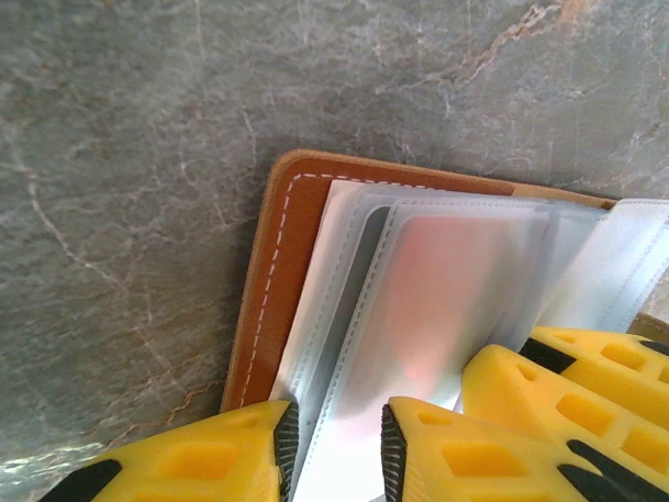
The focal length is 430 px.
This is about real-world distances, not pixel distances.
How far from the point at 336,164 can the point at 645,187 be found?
120mm

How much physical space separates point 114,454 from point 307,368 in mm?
36

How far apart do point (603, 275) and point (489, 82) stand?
3.28 inches

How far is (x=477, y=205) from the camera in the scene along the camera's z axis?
8.9 cm

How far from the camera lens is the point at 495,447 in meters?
0.069

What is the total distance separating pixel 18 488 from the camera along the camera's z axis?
7.4cm

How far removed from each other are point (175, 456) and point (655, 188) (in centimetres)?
15.9

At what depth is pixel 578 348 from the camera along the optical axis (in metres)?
0.118

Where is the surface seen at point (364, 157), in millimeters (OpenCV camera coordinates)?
(5, -17, 80)

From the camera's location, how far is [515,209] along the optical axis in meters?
0.097

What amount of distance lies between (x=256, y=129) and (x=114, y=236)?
27 mm

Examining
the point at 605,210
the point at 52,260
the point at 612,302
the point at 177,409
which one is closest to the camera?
the point at 52,260

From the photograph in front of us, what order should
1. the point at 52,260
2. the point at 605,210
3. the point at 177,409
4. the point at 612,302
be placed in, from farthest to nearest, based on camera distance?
the point at 612,302 → the point at 605,210 → the point at 177,409 → the point at 52,260

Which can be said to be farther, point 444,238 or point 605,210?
point 605,210

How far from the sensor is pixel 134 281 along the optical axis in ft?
0.225

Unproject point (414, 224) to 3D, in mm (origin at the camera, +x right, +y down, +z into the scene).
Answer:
(15, -5, 81)

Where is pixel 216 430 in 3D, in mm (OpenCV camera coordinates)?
(-20, 30, 73)

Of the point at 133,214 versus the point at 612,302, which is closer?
the point at 133,214

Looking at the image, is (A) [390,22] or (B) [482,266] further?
(B) [482,266]

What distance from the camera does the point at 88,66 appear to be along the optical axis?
0.175ft

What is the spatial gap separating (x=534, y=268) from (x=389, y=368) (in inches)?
1.85

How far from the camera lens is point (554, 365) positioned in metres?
0.118

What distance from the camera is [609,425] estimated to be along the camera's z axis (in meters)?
0.091
